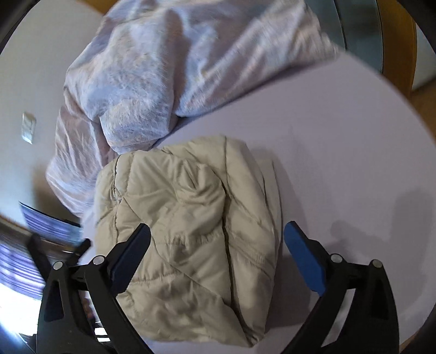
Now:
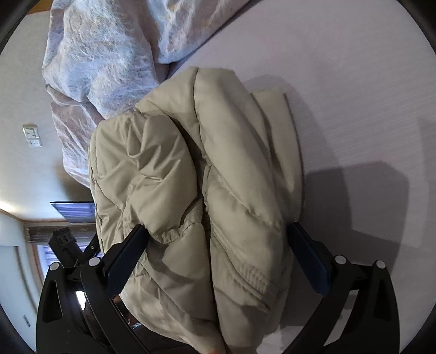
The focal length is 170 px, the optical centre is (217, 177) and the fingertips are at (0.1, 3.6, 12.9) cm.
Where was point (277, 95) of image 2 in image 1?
[268, 164]
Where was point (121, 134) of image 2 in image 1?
[169, 169]
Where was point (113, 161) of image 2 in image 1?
[152, 187]
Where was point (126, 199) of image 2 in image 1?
[158, 217]
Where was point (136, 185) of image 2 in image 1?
[172, 208]
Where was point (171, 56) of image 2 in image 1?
[187, 112]
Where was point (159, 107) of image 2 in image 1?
[197, 158]
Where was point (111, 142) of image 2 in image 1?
[155, 173]
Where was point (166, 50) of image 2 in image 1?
[185, 105]
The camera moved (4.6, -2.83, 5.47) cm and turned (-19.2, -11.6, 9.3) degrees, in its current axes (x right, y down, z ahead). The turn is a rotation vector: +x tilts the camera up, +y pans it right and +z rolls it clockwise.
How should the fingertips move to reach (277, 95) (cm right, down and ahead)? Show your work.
Same point in image 1: (268, 164)
Lens distortion: too large to triangulate
Depth by eye ~ 11.0 cm
Right of the camera ~ 4.4 cm
Down from the camera ~ -6.1 cm
Offset = (right, down, depth) - fingertips = (4.4, -6.1, 11.0) - (0.1, 3.6, 12.9) = (4.3, -9.7, -1.9) cm
Is that point where the fingertips would close? no
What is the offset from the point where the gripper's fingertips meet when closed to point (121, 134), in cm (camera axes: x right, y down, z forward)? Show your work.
Same point in image 1: (169, 169)
Lens distortion: too large to triangulate
Depth by eye ~ 11.2 cm
Right of the camera ~ -7.4 cm
Down from the camera ~ -3.3 cm
Offset = (right, down, depth) - fingertips = (-7.4, -3.3, 11.2) - (0.1, 3.6, 12.9) = (-7.5, -6.9, -1.7) cm
Is that point where the fingertips would close? no
